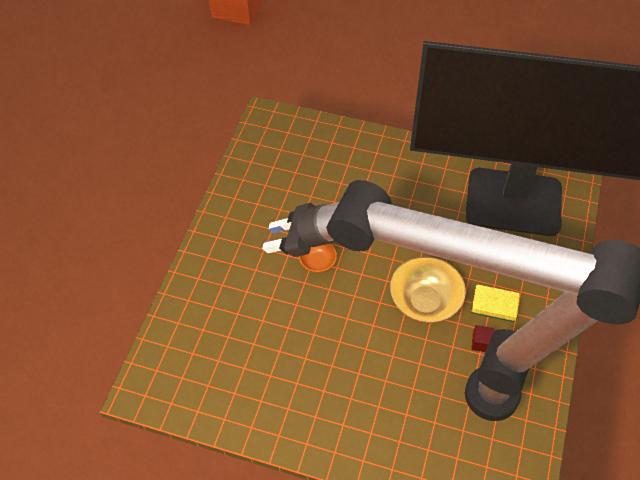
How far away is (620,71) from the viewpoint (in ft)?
4.832

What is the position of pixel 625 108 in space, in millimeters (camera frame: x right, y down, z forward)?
(603, -259, 1548)

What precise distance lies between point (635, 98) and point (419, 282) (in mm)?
581

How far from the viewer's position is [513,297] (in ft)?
5.565

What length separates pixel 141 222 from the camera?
9.600 feet

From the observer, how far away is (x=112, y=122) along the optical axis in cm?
319.8

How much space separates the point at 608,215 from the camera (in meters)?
2.912

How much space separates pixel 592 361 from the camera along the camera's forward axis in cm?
259.5

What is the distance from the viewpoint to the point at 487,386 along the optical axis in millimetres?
1472

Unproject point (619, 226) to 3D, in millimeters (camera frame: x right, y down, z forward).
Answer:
(1102, -50, 2885)

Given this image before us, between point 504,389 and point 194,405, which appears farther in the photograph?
point 194,405

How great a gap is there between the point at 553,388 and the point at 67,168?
2153 mm

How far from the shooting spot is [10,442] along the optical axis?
2.474 m

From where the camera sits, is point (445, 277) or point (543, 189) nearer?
point (445, 277)

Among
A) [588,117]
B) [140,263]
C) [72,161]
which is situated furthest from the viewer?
[72,161]

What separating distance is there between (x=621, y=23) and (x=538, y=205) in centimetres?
202.1

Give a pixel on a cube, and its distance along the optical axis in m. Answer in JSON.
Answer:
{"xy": [481, 338], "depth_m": 1.628}

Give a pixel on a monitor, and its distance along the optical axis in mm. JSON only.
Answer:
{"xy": [526, 126], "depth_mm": 1639}

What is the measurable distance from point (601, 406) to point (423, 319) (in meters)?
1.132
